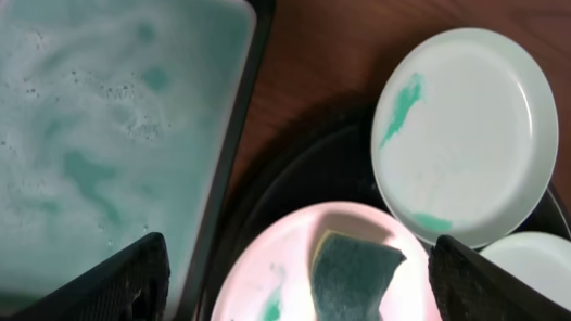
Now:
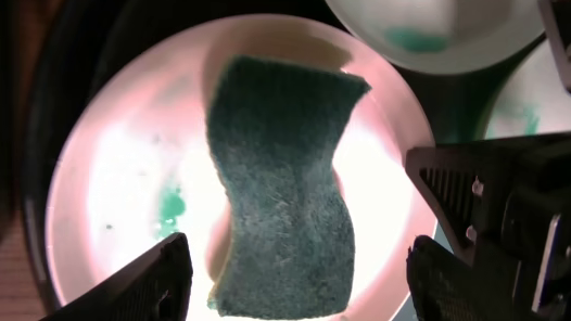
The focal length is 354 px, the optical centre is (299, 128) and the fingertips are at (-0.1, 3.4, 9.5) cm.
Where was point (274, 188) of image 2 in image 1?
[350, 319]
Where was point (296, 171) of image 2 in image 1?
[364, 310]
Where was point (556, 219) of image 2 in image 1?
out of view
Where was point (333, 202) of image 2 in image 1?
out of view
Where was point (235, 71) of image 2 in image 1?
[333, 244]
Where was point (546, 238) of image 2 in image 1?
out of view
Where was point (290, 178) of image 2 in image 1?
[360, 314]
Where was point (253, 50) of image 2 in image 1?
[340, 227]
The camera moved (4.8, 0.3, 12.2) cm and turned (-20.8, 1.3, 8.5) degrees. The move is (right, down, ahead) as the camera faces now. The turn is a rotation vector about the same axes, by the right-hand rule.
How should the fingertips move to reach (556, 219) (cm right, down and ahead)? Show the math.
Match in image 1: out of view, so can't triangulate
Depth ~ 9.9 cm
Right of the camera = (x - centre x) * depth / focal length = (556 - 299) * 9.9 / 354 = 7.2 cm
Down from the camera = (y - centre y) * depth / focal length = (219 - 128) * 9.9 / 354 = 2.5 cm
Offset = (right, down, depth) - fingertips = (7.2, 2.5, 9.9) - (-0.1, 3.4, 9.5) = (7.3, -0.9, 0.4) cm
Is that point where the fingertips would close? no
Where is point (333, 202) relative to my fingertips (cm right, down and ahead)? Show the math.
Match in image 1: out of view, so can't triangulate
Depth ~ 15.9 cm
Right of the camera = (x - centre x) * depth / focal length = (333 - 299) * 15.9 / 354 = 1.5 cm
Down from the camera = (y - centre y) * depth / focal length = (202 - 128) * 15.9 / 354 = 3.3 cm
Offset = (right, down, depth) - fingertips = (1.5, 3.3, 15.9) - (-0.1, 3.4, 9.5) = (1.6, -0.1, 6.4) cm
Is that point where the fingertips would close? no
